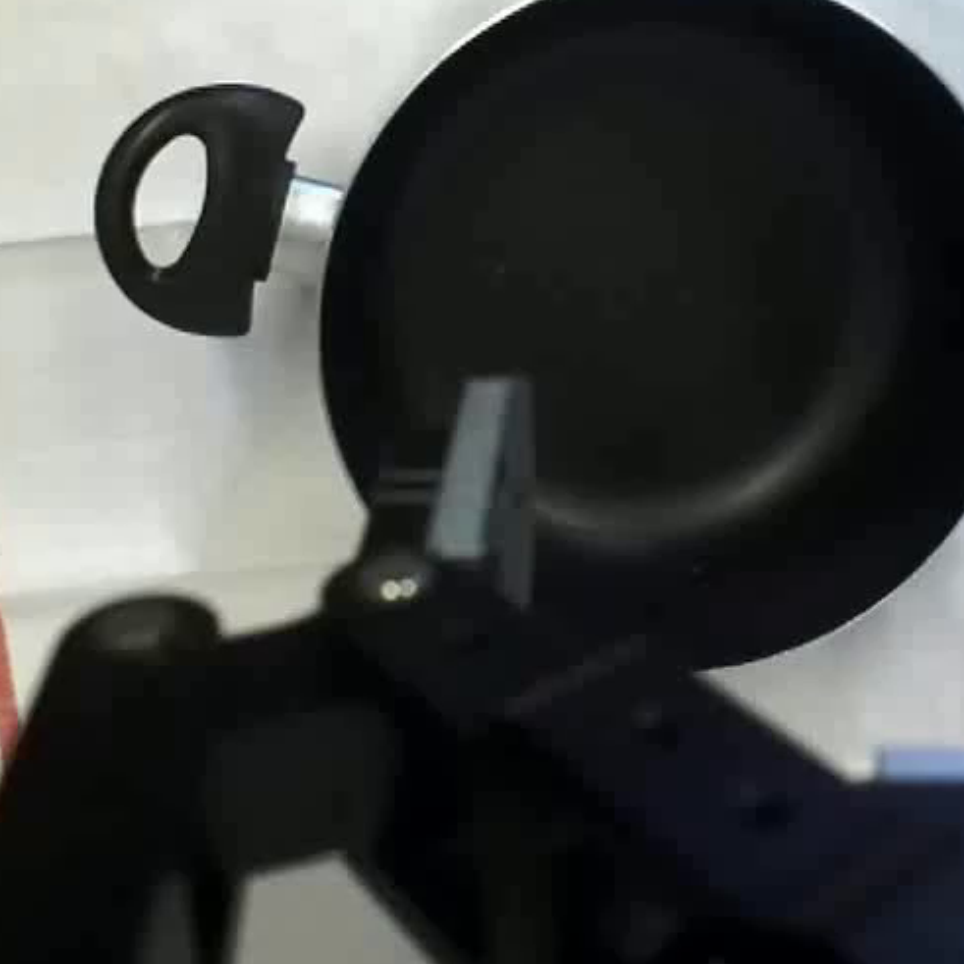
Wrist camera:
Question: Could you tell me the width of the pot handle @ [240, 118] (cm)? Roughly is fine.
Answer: about 6 centimeters

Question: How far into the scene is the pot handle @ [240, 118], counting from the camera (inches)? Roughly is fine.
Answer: about 19 inches

